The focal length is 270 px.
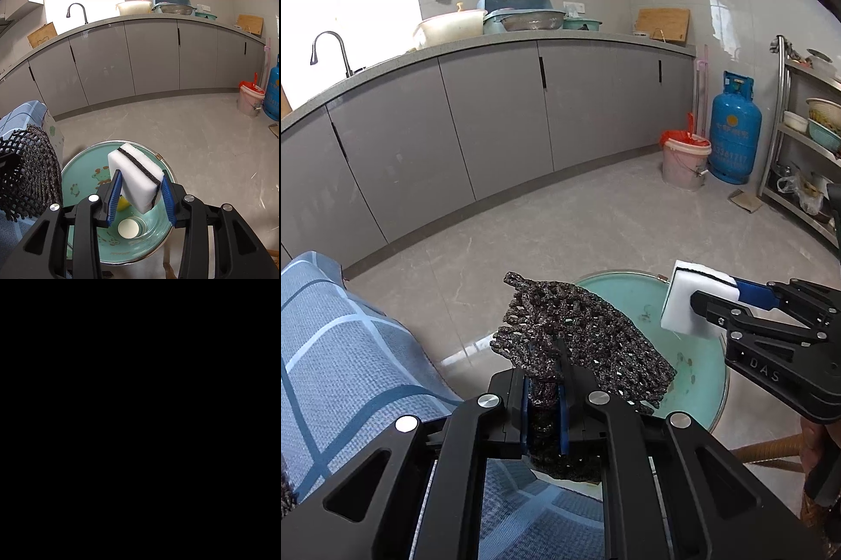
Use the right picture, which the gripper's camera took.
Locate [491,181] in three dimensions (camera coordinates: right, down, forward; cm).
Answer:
(-29.5, -42.5, 106.9)

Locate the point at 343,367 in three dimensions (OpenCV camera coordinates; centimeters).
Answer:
(-15.2, 6.3, 13.4)

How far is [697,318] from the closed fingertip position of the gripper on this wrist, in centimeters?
13.5

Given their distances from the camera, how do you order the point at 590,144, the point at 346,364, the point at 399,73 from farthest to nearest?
1. the point at 590,144
2. the point at 399,73
3. the point at 346,364

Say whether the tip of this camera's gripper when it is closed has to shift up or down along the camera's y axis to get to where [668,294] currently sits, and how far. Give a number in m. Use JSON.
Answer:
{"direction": "up", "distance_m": 0.025}

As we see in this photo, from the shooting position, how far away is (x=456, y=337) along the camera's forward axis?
0.731 m

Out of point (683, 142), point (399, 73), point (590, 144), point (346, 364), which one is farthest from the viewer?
point (590, 144)

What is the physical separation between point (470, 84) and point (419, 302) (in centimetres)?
82.4

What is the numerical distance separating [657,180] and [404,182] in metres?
1.206

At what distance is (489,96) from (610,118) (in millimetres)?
659

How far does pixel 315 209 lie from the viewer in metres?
0.643

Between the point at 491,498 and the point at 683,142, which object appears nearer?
the point at 491,498

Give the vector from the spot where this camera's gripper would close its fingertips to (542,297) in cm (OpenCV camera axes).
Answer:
(0.2, -2.8, 0.2)

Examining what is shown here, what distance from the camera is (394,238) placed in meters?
0.949

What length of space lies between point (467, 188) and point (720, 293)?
1062 mm

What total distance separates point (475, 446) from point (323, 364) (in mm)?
179

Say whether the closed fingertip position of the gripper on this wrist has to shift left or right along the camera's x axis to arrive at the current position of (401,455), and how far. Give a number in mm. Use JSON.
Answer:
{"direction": "left", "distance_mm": 26}

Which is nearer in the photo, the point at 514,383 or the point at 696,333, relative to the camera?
the point at 514,383

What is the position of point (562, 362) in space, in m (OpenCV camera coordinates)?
(0.001, 0.033, 0.103)

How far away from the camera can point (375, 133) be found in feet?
2.131

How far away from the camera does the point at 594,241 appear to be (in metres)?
0.980

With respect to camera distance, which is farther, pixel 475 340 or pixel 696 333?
pixel 475 340

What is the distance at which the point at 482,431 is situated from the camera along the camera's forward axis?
2.50 inches

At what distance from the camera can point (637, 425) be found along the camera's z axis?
0.063m

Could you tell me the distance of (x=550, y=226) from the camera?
3.458ft

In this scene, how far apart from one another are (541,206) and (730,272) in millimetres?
831

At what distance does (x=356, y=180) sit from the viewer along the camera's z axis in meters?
0.704
